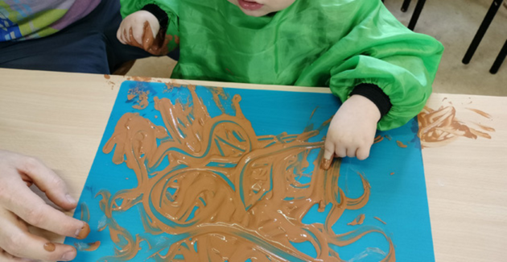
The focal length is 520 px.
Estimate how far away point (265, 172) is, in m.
0.701
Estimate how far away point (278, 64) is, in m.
0.810
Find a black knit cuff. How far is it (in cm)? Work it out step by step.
Location: (374, 97)
Opposite edges: (357, 85), (390, 108)
Apparent span = sqrt((390 - 357)^2 + (108 - 85)^2) = 40 px
Real span ≈ 5.5 cm
Distance from the camera = focal length * real span / apparent span = 520 * 5.5 / 40 = 71.5 cm
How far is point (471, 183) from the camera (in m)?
0.667
